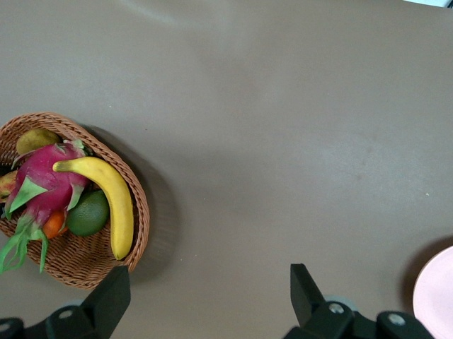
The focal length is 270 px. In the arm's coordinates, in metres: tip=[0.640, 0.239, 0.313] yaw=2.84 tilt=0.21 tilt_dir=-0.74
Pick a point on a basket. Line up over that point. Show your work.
Basket: pixel (79, 261)
Spot straight below the gripper: (254, 199)
Error right in the picture: about -0.316 m
Error up in the picture: about -0.114 m
Picture right, in the arm's axes = (cos(yaw), sin(yaw)) = (cos(2.84), sin(2.84)) = (-0.955, 0.297)
Picture up, in the arm's axes = (-sin(yaw), cos(yaw)) = (-0.297, -0.955)
Move = error right * picture right + error up * picture up = -0.316 * (-0.955, 0.297) + (-0.114) * (-0.297, -0.955) = (0.336, 0.015) m
New position = tip + move = (0.640, 0.239) + (0.336, 0.015) = (0.976, 0.254) m
Length of the move = sqrt(0.336^2 + 0.015^2) = 0.336 m
Lined up already (within 0.02 m)? 0.336 >= 0.02, so no
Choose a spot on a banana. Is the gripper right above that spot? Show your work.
Banana: pixel (92, 167)
Spot straight below the gripper: (254, 199)
Error right in the picture: about -0.248 m
Error up in the picture: about 0.059 m
Picture right, in the arm's axes = (cos(yaw), sin(yaw)) = (cos(2.84), sin(2.84)) = (-0.955, 0.297)
Picture up, in the arm's axes = (-sin(yaw), cos(yaw)) = (-0.297, -0.955)
Move = error right * picture right + error up * picture up = -0.248 * (-0.955, 0.297) + 0.059 * (-0.297, -0.955) = (0.219, -0.130) m
New position = tip + move = (0.640, 0.239) + (0.219, -0.130) = (0.859, 0.109) m
Length of the move = sqrt(0.219^2 + (-0.130)^2) = 0.255 m
Lined up (within 0.02 m)? 0.255 >= 0.02, so no
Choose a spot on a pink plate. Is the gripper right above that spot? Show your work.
Pink plate: pixel (433, 291)
Spot straight below the gripper: (254, 199)
Error right in the picture: about 0.278 m
Error up in the picture: about -0.139 m
Picture right, in the arm's axes = (cos(yaw), sin(yaw)) = (cos(2.84), sin(2.84)) = (-0.955, 0.297)
Picture up, in the arm's axes = (-sin(yaw), cos(yaw)) = (-0.297, -0.955)
Move = error right * picture right + error up * picture up = 0.278 * (-0.955, 0.297) + (-0.139) * (-0.297, -0.955) = (-0.224, 0.215) m
New position = tip + move = (0.640, 0.239) + (-0.224, 0.215) = (0.416, 0.454) m
Length of the move = sqrt((-0.224)^2 + 0.215^2) = 0.310 m
Lined up (within 0.02 m)? 0.310 >= 0.02, so no
